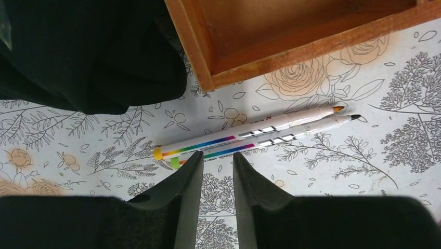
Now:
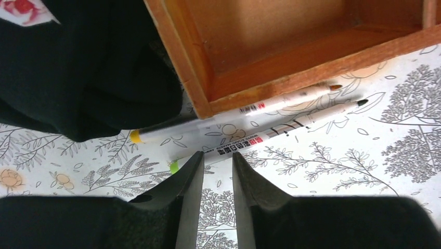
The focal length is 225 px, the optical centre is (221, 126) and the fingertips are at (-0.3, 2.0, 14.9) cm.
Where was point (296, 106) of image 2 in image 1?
[297, 91]
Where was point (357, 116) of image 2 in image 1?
[356, 103]
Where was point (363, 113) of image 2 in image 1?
[362, 100]
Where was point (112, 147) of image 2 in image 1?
[118, 128]
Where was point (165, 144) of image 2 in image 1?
[169, 127]
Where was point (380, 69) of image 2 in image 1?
[380, 56]
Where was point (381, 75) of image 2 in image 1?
[380, 62]
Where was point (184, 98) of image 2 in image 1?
[189, 80]
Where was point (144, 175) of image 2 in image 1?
[147, 158]
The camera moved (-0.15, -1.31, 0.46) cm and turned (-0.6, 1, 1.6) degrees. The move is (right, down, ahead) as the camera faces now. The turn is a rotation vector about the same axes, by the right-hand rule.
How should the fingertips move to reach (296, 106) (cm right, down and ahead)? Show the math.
Match in image 1: (297, 91)
Lens distortion: small
Corrected for the turn = (297, 91) rotated by (0.6, -1, -1.6) degrees = (292, 87)
Parallax in y = 87 - 106 = -19 px
Pixels from centre = 87 - 126 = -39 px
Depth = (focal length * move down - pixels from centre * move ahead) / parallax = (225 * (-1.31) - (-39) * 0.46) / (-19) = (-294.75 - (-17.94)) / (-19) = -276.81 / (-19) = 14.6 cm
Right of the camera = (x - centre x) * depth / focal length = (296 - 221) * 14.6 / 225 = 4.9 cm
Down from the camera = (y - centre y) * depth / focal length = (106 - 126) * 14.6 / 225 = -1.3 cm
Offset = (right, down, depth) - fingertips = (4.9, -1.3, 14.6) - (-0.3, 2.0, 14.9) = (5.2, -3.3, -0.3) cm
Between the fingers? no
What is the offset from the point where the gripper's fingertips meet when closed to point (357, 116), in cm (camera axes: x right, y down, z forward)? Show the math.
Match in image 1: (356, 103)
Lens distortion: small
Corrected for the turn = (356, 103) rotated by (0.6, -1, -1.6) degrees = (350, 97)
Parallax in y = 97 - 116 = -19 px
Pixels from centre = 97 - 126 = -29 px
Depth = (focal length * move down - pixels from centre * move ahead) / parallax = (225 * (-1.31) - (-29) * 0.46) / (-19) = (-294.75 - (-13.34)) / (-19) = -281.41 / (-19) = 14.8 cm
Right of the camera = (x - centre x) * depth / focal length = (357 - 221) * 14.8 / 225 = 8.9 cm
Down from the camera = (y - centre y) * depth / focal length = (116 - 126) * 14.8 / 225 = -0.7 cm
Offset = (right, down, depth) - fingertips = (8.9, -0.7, 14.8) - (-0.3, 2.0, 14.9) = (9.2, -2.7, -0.1) cm
Between the fingers? no
